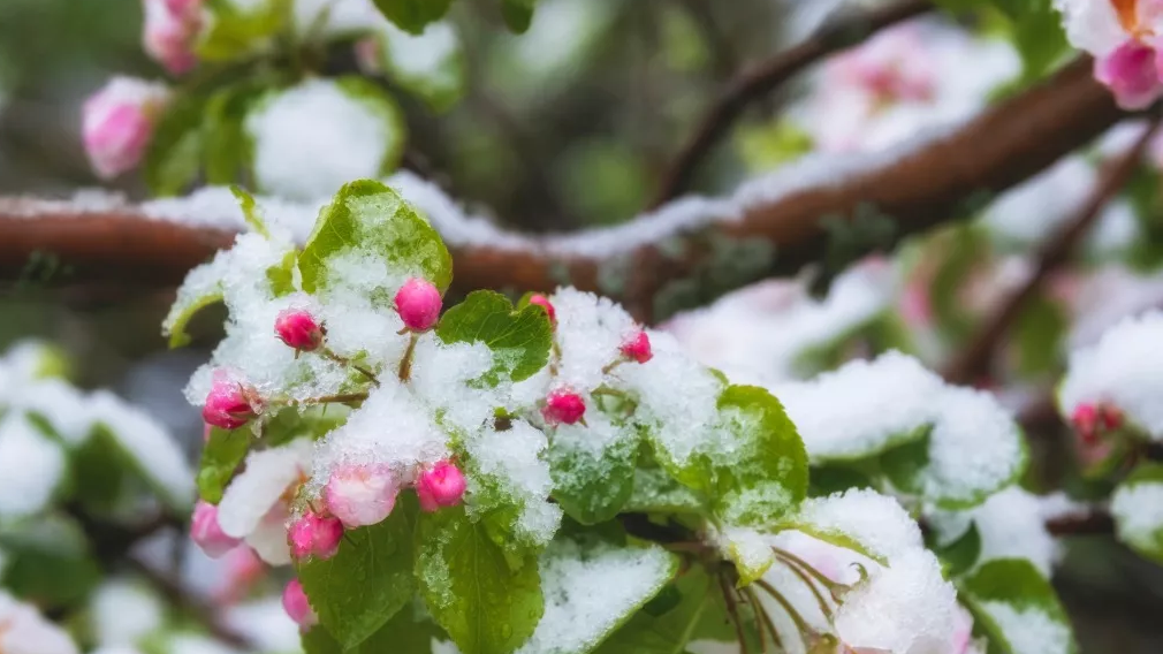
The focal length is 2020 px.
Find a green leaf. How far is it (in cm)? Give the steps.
Pixel: (474, 586)
Opposite edges: (428, 514), (514, 648)
Size in the image = √((514 − 428)² + (648 − 514)²) = 159 px
True size ≈ 3.1 cm
Distance = focal length × true size ÷ size in the image = 2020 × 3.1 ÷ 159 = 39.4 cm
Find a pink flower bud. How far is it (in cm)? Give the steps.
Pixel: (121, 123)
Opposite edges: (97, 172), (143, 81)
Size in the image = √((143 − 97)² + (172 − 81)²) = 102 px
True size ≈ 3.0 cm
Distance = focal length × true size ÷ size in the image = 2020 × 3.0 ÷ 102 = 59.4 cm
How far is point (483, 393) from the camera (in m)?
0.395
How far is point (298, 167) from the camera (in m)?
0.548
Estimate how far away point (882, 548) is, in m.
0.403
